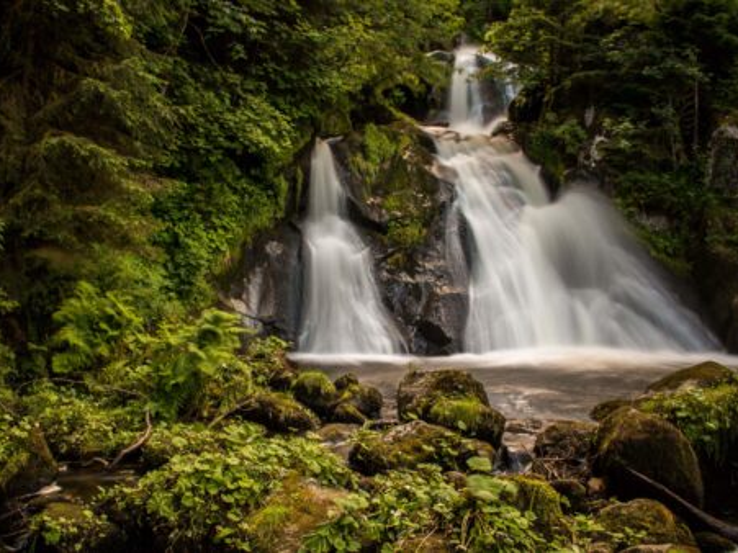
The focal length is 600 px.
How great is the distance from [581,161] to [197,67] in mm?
10669

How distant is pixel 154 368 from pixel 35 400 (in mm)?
992

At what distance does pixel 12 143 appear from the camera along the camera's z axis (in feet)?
19.3

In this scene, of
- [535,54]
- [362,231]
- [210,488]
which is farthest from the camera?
[535,54]

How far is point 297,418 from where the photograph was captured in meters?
6.07

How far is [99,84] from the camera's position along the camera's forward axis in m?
5.95

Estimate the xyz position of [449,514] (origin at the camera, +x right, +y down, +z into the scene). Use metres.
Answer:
(0.41, 1.23, 3.12)

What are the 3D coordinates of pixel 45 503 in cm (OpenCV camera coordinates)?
(-214, 150, 393)

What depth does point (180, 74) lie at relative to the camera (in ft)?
31.6

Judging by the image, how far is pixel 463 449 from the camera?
513cm

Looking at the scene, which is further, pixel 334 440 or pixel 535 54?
pixel 535 54

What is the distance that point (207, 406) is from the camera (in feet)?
18.1

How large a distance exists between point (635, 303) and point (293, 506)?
12370mm

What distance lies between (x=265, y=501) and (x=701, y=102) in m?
16.1

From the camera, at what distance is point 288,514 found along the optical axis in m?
3.36

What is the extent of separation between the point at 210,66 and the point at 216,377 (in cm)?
692

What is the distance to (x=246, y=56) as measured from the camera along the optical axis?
35.8 ft

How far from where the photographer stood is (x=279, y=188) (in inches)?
462

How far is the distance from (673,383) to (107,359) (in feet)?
21.7

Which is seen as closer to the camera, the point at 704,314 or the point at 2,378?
the point at 2,378

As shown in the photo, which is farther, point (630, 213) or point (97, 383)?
point (630, 213)

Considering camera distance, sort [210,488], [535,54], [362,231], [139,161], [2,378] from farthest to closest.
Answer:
[535,54] > [362,231] > [139,161] > [2,378] > [210,488]

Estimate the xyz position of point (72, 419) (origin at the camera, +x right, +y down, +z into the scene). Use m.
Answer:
(-2.47, 1.19, 4.96)
